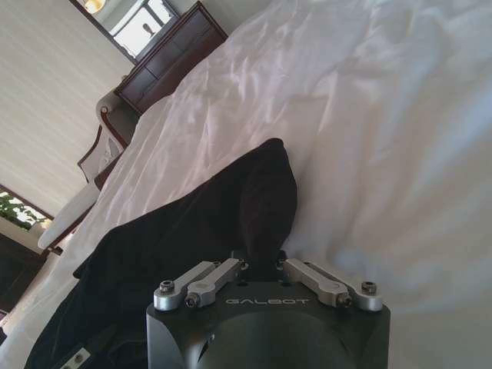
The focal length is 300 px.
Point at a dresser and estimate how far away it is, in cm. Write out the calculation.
Location: (195, 34)
Edge pixels: (127, 103), (212, 18)
Apparent size = √((212 − 127)² + (103 − 18)²) = 120 px
Real size ≈ 112.9 cm
Distance = focal length × real size / apparent size = 300 × 112.9 / 120 = 282.2 cm
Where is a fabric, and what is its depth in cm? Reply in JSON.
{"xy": [373, 90], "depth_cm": 30.6}
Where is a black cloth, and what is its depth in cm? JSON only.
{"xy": [224, 211], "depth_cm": 29.1}
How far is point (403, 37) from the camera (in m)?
0.33
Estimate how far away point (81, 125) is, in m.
3.48
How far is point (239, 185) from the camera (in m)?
0.29
